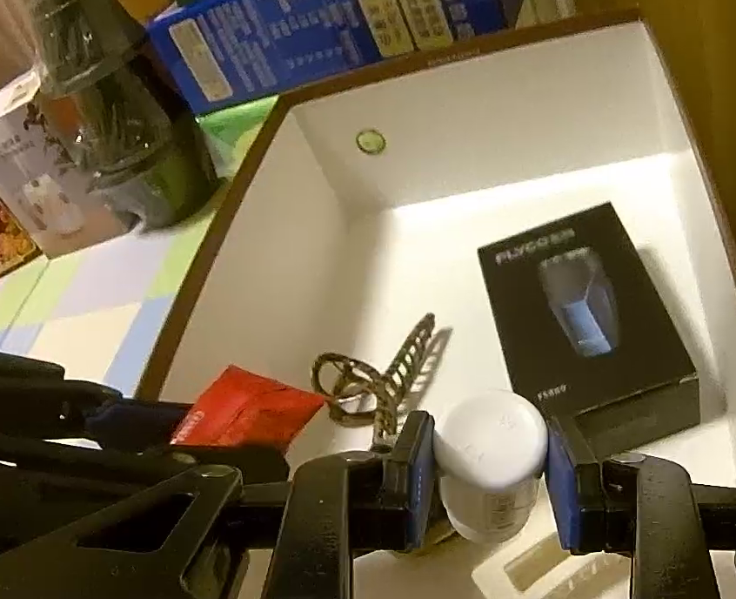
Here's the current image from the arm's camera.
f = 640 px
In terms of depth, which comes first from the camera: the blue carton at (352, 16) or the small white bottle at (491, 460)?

the small white bottle

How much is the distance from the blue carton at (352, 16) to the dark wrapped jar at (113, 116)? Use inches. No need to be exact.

roughly 10 in

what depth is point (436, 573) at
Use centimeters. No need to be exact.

roughly 29 cm

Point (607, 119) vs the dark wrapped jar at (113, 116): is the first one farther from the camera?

nope

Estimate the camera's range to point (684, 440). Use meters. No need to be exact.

roughly 0.28 m

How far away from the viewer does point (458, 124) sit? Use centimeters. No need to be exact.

roughly 43 cm

